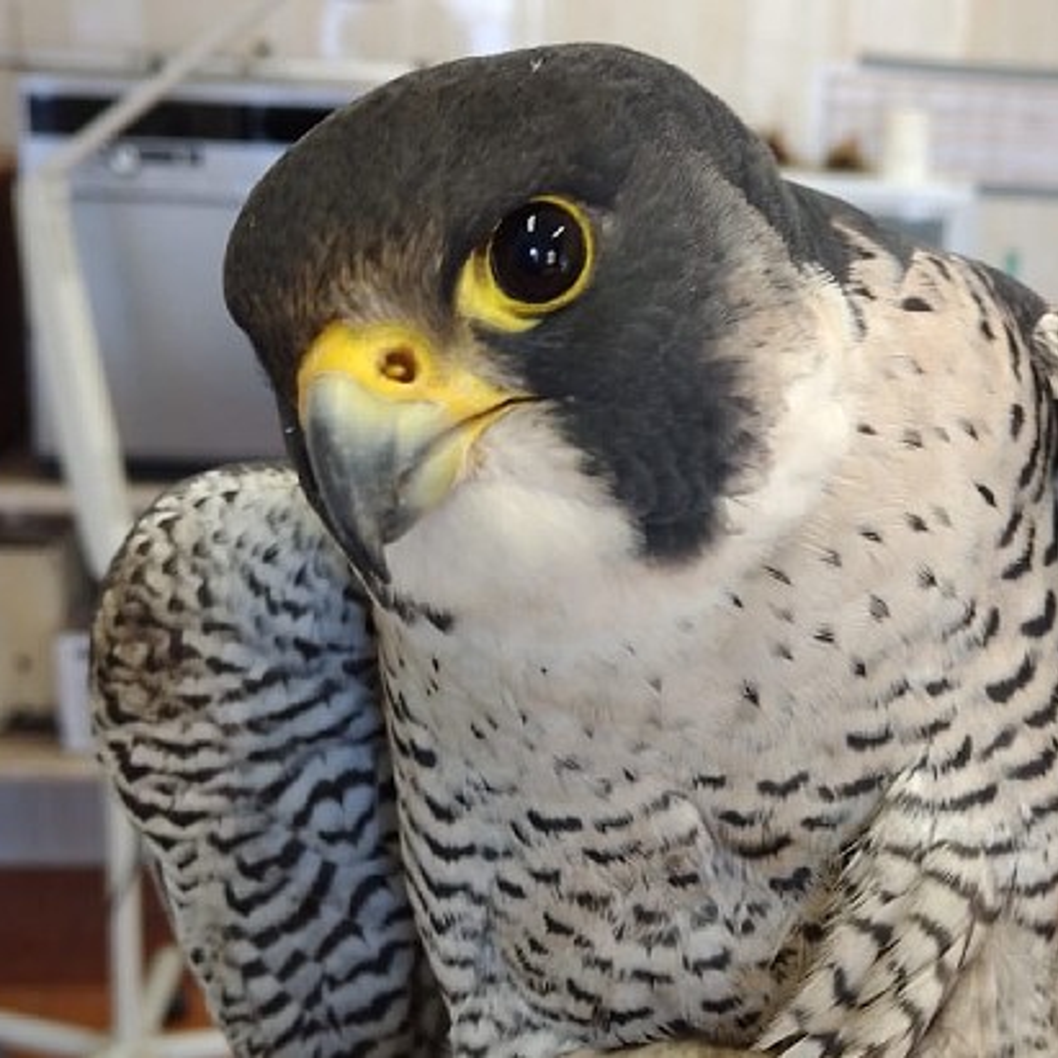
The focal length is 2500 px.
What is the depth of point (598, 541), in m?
1.17
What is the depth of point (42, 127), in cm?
236.7
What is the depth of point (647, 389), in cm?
114.4
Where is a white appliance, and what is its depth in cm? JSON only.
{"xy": [173, 250], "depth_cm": 245.5}
